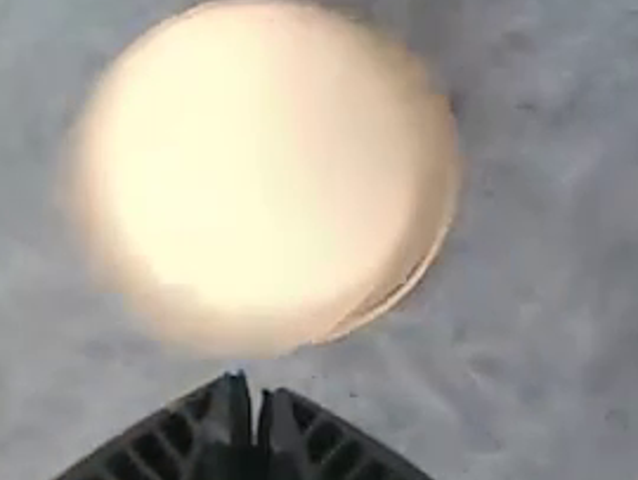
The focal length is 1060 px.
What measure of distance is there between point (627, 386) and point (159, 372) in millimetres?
111

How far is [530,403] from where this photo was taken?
24.9cm

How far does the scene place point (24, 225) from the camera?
25.9cm

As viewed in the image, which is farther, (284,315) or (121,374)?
(121,374)

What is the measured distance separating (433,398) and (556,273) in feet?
0.135

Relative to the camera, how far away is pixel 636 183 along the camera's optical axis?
9.66 inches

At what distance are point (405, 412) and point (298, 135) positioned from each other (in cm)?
11.0

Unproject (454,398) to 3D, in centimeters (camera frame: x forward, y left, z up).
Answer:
(25.0, -3.2, -3.7)

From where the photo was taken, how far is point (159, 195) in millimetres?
162

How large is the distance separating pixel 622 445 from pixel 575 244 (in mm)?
48

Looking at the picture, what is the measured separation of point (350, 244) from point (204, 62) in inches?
1.39

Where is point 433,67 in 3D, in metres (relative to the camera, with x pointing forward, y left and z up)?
(0.249, -0.027, 0.040)

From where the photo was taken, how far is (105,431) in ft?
0.850

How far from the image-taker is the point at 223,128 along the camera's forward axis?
0.526 ft

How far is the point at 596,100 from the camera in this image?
0.807 feet

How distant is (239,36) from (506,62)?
0.104m

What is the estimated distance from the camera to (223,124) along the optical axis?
0.160m

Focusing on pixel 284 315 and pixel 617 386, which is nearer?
pixel 284 315

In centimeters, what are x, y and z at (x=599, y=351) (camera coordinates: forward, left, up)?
(24.7, -6.5, -2.6)

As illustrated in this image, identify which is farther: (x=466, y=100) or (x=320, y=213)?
(x=466, y=100)

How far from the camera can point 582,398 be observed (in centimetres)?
24.7
